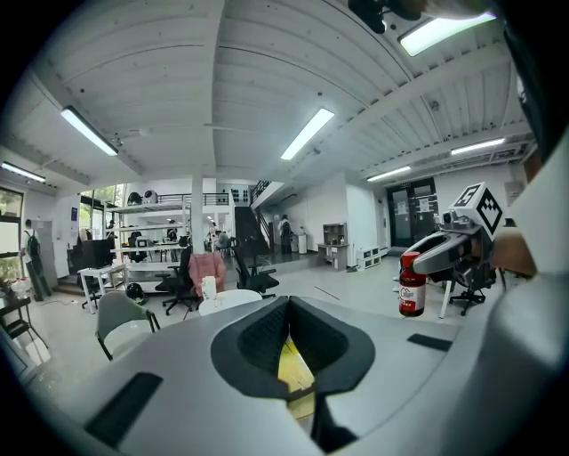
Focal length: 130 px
Query: What's the depth to the spot at pixel (395, 277)? Measure in m. Reply in plain English.
Result: Depth: 2.40 m.
Query: Give the depth of the spot at pixel (204, 132) relative to the camera. Measure in m. Reply in plain English.
Result: Estimated at 1.64 m.
Query: Range to the spot at pixel (166, 283)? Measure in m. Reply in plain English.
Result: Roughly 1.53 m.
Query: From the camera, how far is the spot at pixel (367, 134)? Measure in m. Reply in plain English.
Result: That's 1.99 m.
Query: How far is the spot at pixel (172, 162) from where the picture was taken? Measure in m. Reply in plain English.
Result: Roughly 2.36 m from the viewpoint.
Query: Distance between the spot at pixel (166, 283) and the spot at pixel (394, 176) please
Measure in m. Reply in plain English.
Result: roughly 6.24 m
